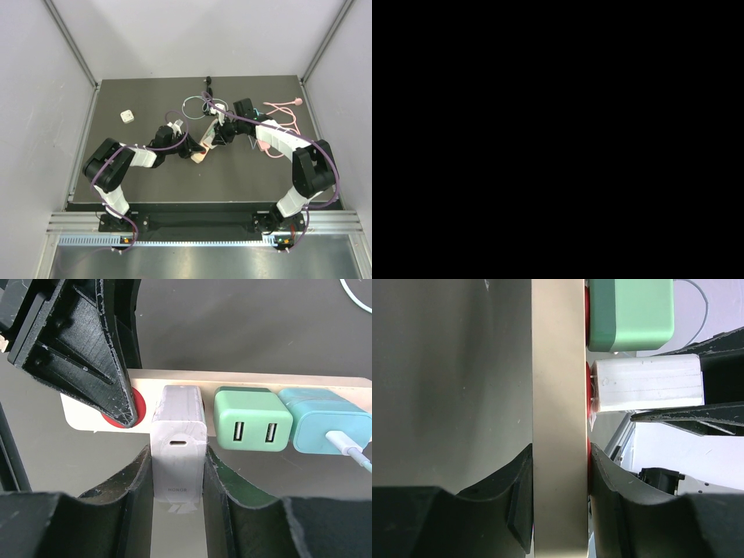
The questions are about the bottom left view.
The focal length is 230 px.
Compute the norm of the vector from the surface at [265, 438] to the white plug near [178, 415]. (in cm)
5.3 centimetres
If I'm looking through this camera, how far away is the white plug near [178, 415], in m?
0.120 metres
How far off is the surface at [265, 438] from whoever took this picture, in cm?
13.2 centimetres
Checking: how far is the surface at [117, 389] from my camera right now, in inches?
6.0 inches
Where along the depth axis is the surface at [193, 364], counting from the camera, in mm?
244 millimetres
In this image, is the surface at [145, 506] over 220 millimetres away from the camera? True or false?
false
